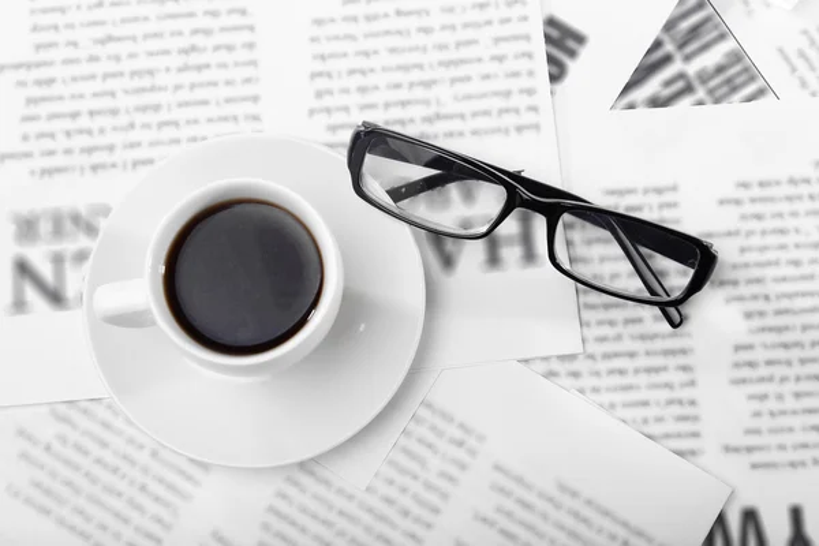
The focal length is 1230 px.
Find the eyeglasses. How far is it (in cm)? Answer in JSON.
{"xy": [500, 193], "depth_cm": 49.7}
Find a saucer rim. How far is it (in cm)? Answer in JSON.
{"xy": [246, 380], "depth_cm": 46.7}
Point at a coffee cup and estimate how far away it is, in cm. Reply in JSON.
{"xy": [234, 280], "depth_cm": 45.8}
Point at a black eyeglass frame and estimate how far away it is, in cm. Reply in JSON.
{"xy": [541, 206], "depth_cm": 48.1}
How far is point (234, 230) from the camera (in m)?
0.459
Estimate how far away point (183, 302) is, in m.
0.454
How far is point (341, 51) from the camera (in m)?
0.509
